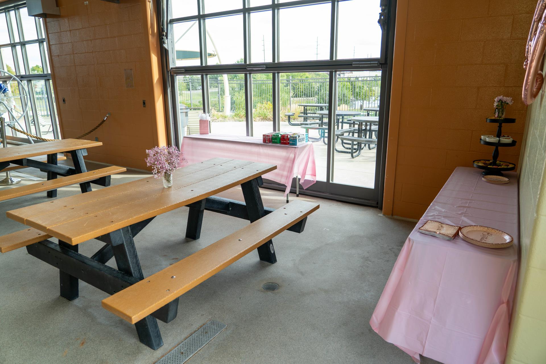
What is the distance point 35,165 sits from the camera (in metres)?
3.94

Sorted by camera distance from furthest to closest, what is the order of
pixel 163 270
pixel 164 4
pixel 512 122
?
pixel 164 4 → pixel 512 122 → pixel 163 270

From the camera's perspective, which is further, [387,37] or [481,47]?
[387,37]

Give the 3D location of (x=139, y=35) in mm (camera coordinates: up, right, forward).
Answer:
(2026, -1853, 5012)

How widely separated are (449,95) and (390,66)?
0.64 m

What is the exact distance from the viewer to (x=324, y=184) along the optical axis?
4.22 meters

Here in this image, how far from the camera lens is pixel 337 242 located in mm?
3062

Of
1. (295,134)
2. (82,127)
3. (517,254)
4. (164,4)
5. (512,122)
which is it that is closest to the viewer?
(517,254)

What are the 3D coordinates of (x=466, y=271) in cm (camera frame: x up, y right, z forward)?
(-36, 79, 148)

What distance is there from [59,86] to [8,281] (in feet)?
16.3

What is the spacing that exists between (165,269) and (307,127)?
2894 millimetres

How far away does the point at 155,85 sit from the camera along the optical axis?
509cm

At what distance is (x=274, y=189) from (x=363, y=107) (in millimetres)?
1490

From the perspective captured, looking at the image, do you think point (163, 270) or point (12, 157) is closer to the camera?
point (163, 270)

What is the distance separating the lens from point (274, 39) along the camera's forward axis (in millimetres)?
4180

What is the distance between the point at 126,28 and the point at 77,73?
152 cm

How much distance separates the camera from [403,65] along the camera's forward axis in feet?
10.5

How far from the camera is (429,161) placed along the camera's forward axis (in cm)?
327

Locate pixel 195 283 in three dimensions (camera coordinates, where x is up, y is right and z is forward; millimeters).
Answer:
(-463, -354, 1654)

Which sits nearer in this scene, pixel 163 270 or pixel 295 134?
pixel 163 270

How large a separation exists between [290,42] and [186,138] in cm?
171

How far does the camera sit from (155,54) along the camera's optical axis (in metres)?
5.03

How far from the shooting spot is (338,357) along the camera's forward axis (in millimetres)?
1772
